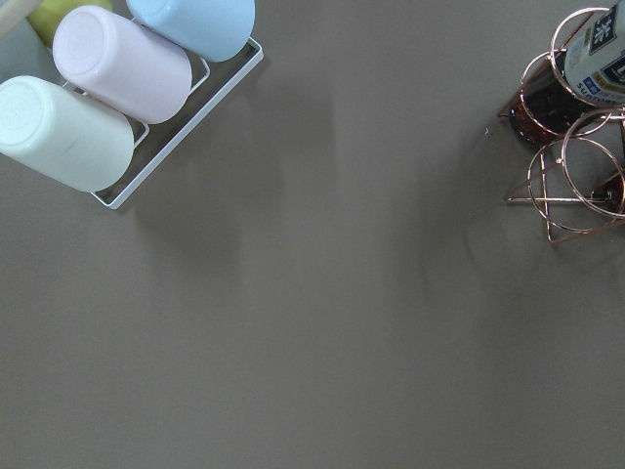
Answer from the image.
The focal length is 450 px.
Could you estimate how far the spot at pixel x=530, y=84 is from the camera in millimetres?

404

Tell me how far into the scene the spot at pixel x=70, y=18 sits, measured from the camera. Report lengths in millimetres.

320

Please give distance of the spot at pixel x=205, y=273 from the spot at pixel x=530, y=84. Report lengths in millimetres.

349

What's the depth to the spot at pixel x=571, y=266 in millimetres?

445

